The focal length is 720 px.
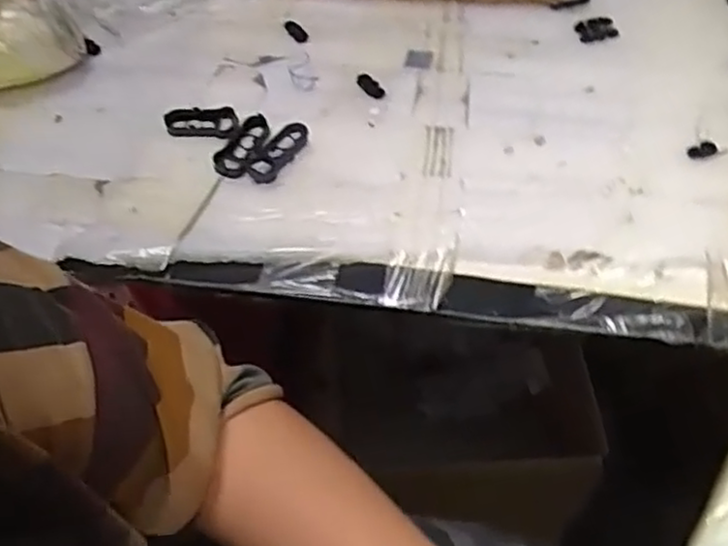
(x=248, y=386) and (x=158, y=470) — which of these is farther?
(x=248, y=386)

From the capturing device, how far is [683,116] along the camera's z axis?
0.493 m

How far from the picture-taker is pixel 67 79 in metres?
0.552

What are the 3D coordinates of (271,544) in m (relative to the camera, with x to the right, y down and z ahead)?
(-0.044, 0.128, 0.338)

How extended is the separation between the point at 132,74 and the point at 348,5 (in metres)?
0.183

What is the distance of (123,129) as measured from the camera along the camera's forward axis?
0.518 m

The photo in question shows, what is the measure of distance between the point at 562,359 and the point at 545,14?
0.655m

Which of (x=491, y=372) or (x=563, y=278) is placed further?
(x=491, y=372)

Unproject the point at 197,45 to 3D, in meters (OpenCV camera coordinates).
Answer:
(-0.130, -0.178, 0.560)

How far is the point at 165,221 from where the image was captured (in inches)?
18.16

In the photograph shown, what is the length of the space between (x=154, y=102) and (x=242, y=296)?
0.588 feet

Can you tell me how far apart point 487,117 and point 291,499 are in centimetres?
29.3

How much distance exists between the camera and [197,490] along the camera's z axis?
0.344 metres

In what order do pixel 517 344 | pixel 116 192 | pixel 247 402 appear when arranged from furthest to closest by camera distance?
pixel 517 344 > pixel 116 192 > pixel 247 402

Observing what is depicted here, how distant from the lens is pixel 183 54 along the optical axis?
0.552 metres

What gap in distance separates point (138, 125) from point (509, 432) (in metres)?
0.838

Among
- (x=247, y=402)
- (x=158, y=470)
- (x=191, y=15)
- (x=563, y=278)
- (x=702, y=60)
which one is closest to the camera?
(x=158, y=470)

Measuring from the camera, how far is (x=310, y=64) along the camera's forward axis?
54.4 cm

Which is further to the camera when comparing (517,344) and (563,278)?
(517,344)

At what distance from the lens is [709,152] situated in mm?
474

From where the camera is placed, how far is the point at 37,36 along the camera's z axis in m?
0.514

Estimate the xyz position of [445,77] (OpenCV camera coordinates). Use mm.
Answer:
(60, -144, 529)

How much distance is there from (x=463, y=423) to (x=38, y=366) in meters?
0.998
